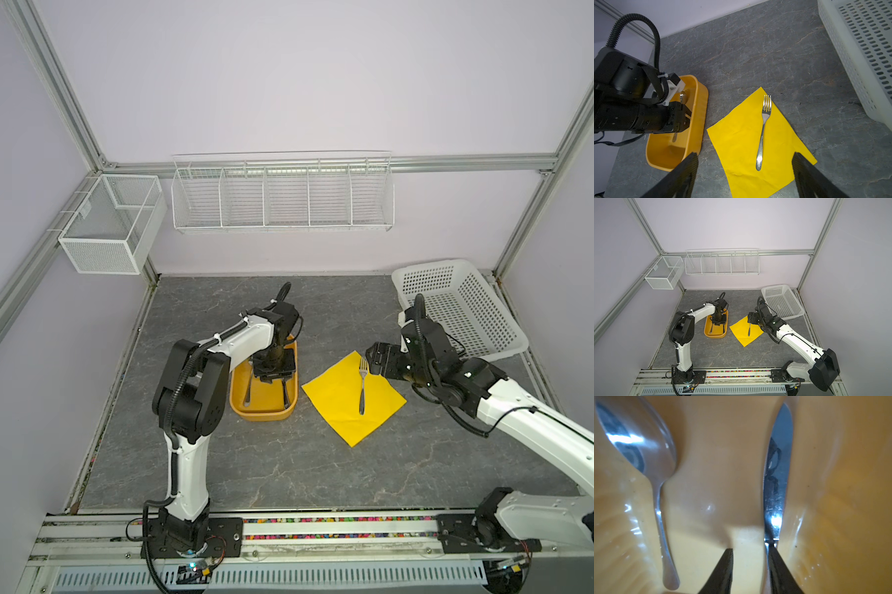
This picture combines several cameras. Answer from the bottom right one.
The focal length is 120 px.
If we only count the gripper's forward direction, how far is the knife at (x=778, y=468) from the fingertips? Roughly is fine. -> 1 centimetre.
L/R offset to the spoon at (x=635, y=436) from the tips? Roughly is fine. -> Left by 5 centimetres.
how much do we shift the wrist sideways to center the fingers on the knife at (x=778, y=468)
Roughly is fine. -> Right by 2 centimetres.
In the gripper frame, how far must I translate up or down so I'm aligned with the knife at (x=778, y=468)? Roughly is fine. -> Up by 7 centimetres.
